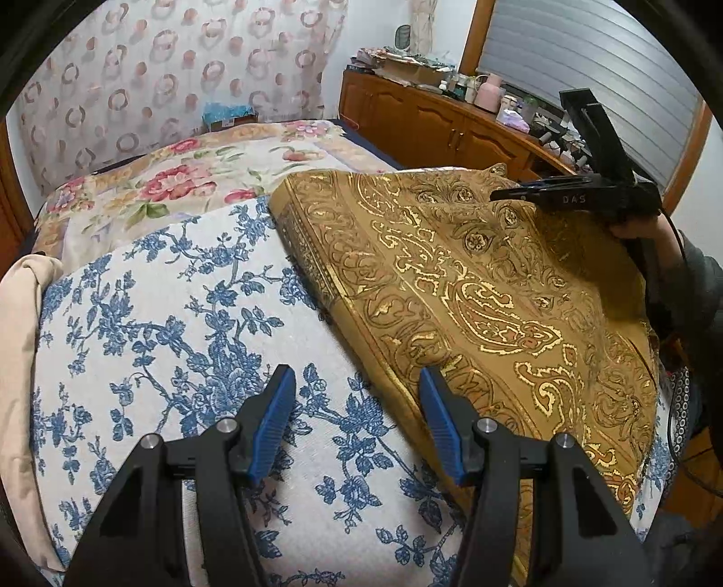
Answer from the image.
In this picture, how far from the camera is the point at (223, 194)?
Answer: 681 mm.
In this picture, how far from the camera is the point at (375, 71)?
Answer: 1354 mm.
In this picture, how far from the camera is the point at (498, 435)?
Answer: 70 mm.
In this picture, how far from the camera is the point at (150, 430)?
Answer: 104 mm.
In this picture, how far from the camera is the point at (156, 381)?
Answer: 121 mm.
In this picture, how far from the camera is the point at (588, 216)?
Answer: 181 mm.
